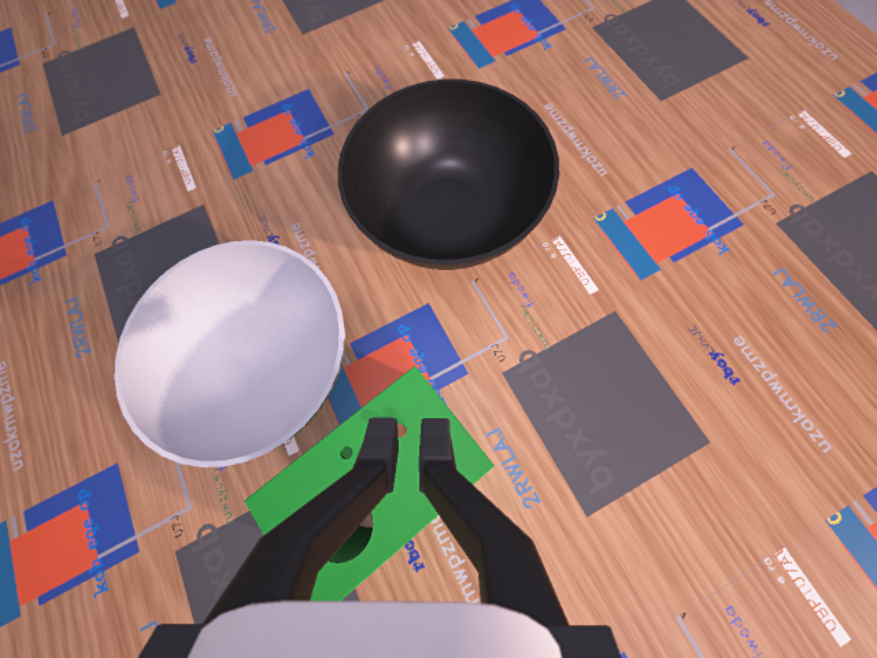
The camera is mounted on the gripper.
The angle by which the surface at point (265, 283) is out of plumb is 49°.
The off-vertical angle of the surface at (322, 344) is 55°.
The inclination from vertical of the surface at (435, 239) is 85°.
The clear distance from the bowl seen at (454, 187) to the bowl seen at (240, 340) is 3 centimetres.
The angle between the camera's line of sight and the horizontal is 74°.
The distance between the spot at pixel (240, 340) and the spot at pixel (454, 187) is 19 centimetres.
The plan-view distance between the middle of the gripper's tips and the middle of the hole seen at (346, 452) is 4 centimetres.
